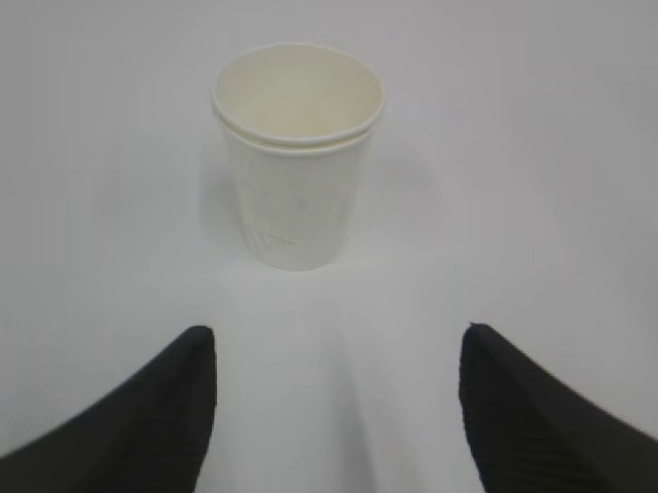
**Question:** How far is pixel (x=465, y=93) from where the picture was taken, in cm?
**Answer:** 38.2 cm

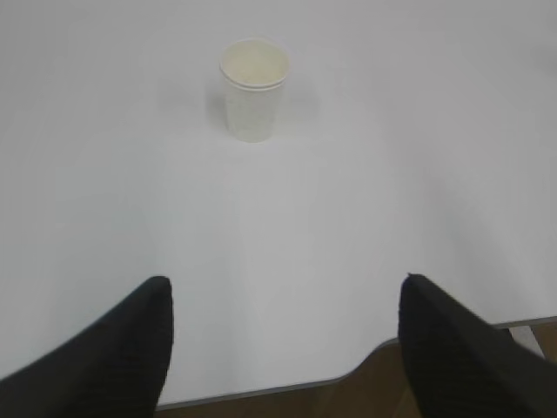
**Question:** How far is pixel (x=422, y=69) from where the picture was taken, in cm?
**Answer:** 59.5 cm

